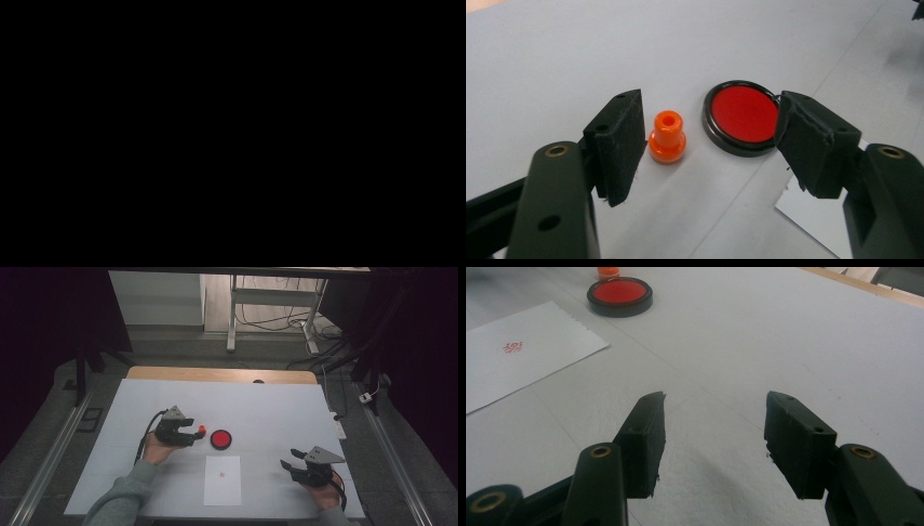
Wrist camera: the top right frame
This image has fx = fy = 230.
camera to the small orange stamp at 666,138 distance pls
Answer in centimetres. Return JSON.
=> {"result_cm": 14.6}
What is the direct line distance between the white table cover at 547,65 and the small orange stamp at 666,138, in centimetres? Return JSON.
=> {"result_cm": 13.5}
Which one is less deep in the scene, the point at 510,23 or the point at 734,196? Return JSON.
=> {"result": "point at 734,196"}
